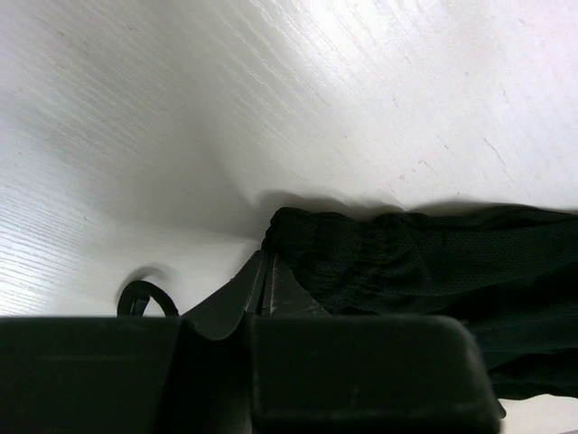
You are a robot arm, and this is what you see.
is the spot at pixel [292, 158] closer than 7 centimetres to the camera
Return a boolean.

false

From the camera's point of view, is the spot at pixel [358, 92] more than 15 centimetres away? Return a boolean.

false

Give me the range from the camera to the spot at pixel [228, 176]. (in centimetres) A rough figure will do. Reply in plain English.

The spot at pixel [228, 176] appears at a camera distance of 13 centimetres.

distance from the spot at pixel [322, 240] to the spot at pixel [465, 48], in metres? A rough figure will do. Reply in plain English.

distance from the spot at pixel [322, 240] to the spot at pixel [465, 48] is roughly 0.08 metres

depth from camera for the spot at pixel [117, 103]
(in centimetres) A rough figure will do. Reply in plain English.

The spot at pixel [117, 103] sits 10 centimetres from the camera.

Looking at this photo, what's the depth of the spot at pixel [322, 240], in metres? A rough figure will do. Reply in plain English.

The spot at pixel [322, 240] lies at roughly 0.15 metres from the camera.

